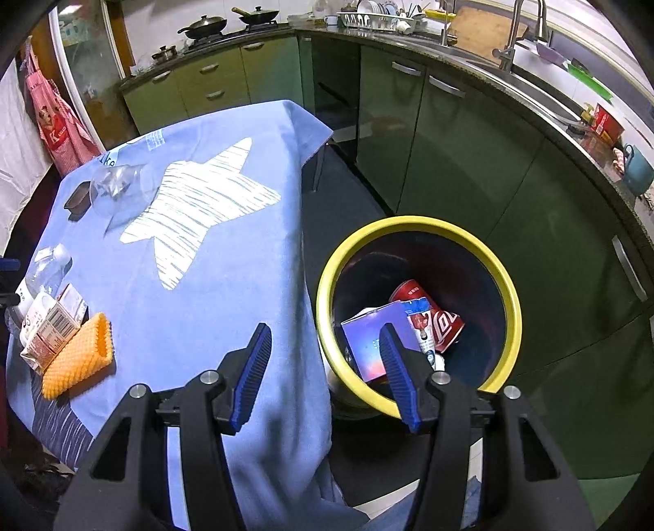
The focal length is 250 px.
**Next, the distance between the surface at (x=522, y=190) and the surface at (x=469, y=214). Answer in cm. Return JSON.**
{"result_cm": 22.2}

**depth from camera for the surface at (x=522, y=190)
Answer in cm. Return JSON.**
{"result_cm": 42.4}

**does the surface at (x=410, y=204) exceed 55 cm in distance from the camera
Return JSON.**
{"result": true}

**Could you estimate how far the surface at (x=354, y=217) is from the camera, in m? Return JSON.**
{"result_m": 1.195}

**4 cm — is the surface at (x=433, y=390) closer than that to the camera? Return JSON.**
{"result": false}

